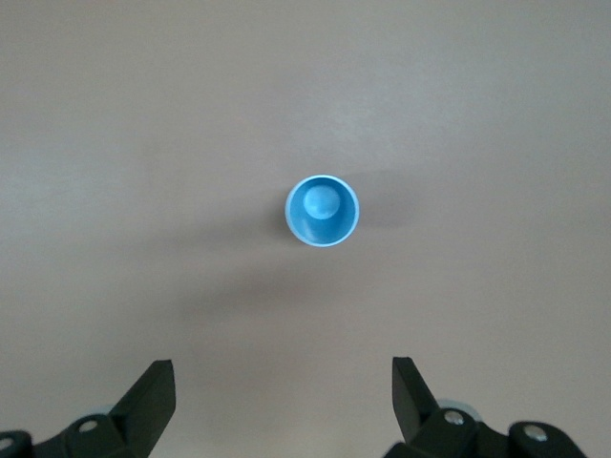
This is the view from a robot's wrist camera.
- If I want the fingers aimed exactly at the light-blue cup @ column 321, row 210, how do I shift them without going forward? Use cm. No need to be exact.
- 3 centimeters to the right and 5 centimeters up
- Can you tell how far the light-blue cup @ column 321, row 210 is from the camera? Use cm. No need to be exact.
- Approximately 51 centimeters
